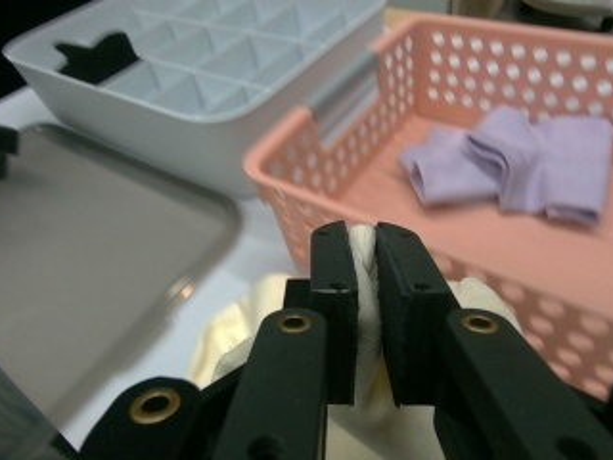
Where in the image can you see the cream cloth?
(236, 332)

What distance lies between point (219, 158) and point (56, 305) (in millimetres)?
148

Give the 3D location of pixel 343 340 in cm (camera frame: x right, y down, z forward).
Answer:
(0.7, 2.1, 8.0)

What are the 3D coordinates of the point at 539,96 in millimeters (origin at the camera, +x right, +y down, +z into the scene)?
(170, -97, 295)

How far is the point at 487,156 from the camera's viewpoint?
10.79 inches

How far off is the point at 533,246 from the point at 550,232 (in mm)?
17

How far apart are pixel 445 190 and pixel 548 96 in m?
0.109

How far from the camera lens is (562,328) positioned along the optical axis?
161 millimetres

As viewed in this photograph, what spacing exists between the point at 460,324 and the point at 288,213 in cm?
16.9

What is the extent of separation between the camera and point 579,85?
0.275 metres

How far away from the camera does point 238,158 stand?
29.2 cm

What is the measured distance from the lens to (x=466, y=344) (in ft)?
0.209

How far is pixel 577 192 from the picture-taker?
0.251m

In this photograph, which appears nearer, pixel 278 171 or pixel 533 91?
pixel 278 171

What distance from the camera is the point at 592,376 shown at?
17.1 cm

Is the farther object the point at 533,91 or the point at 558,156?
the point at 533,91

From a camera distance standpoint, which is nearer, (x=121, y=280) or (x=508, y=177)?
(x=508, y=177)

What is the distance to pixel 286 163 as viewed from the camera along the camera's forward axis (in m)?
0.244
